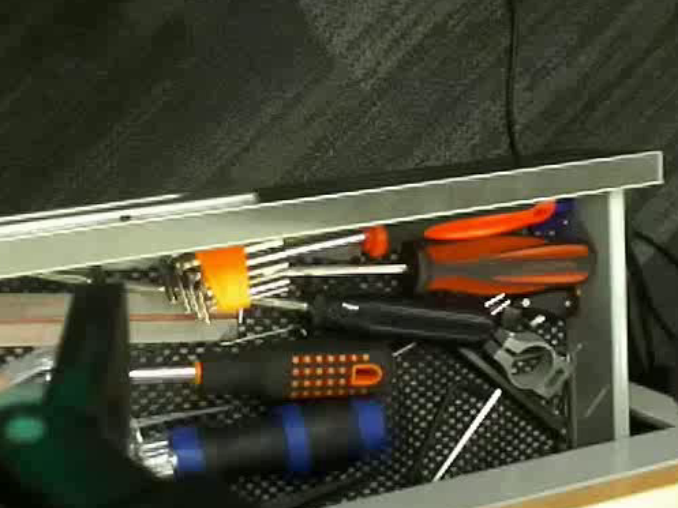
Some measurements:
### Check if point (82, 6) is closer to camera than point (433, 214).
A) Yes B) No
B

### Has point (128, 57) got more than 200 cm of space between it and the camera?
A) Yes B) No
B

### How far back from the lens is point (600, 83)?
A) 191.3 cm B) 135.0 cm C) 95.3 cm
B

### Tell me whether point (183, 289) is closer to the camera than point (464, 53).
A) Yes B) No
A

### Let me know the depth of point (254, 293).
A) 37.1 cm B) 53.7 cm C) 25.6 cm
B

